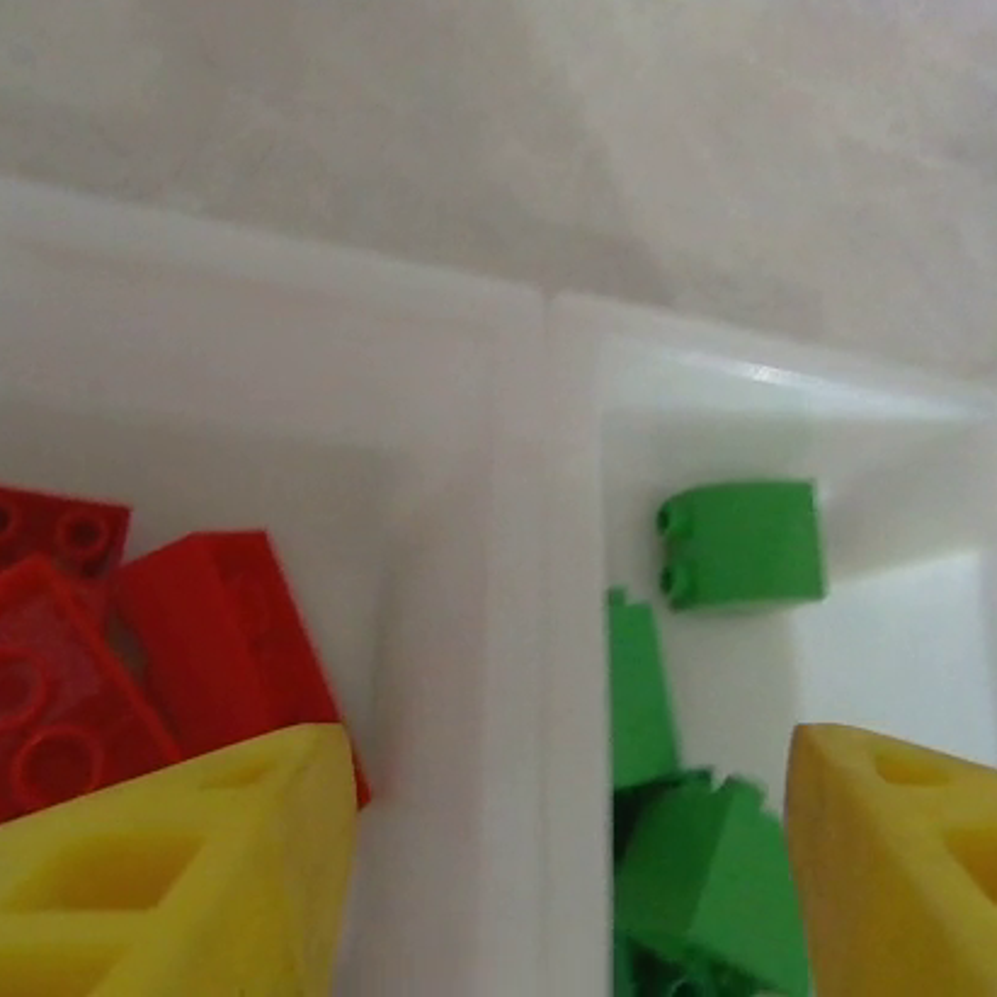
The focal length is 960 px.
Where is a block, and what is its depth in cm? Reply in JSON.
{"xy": [738, 542], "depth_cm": 24.2}
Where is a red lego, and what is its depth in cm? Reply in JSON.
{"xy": [1, 699], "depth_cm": 15.4}
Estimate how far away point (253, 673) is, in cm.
17.6
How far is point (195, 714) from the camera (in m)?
0.176
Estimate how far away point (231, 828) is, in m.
0.069
